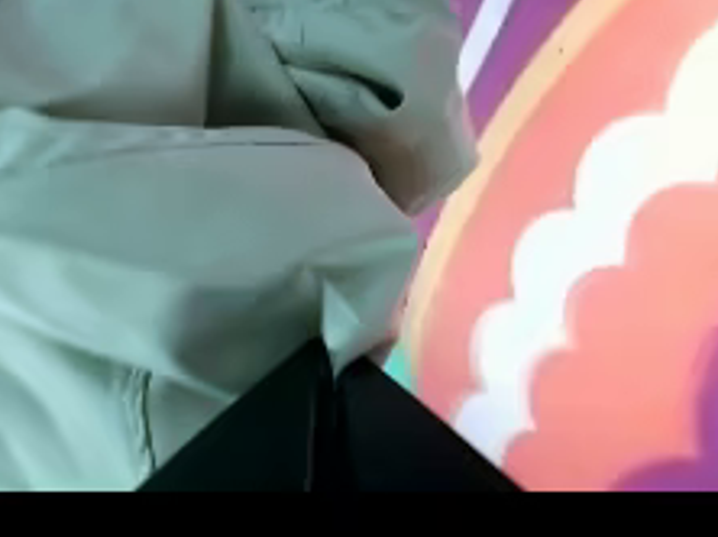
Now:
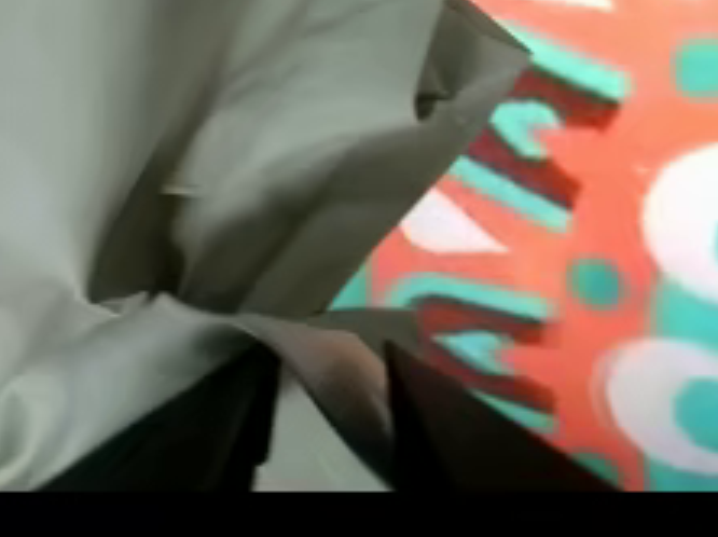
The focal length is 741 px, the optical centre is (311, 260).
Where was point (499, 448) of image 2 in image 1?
on the gripper
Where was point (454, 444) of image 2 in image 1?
on the gripper
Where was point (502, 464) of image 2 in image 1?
on the gripper
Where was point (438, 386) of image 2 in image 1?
on the gripper
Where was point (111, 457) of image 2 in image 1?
on the gripper
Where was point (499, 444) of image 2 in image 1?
on the gripper
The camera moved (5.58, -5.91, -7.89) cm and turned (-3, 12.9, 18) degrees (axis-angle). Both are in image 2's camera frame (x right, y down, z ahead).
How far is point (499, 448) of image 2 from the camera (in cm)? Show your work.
Match in image 1: it moves with the camera, so can't triangulate
Depth by eye ≈ 11.1 cm
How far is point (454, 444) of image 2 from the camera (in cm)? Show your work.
Match in image 1: it moves with the camera, so can't triangulate
Depth by eye ≈ 11.3 cm
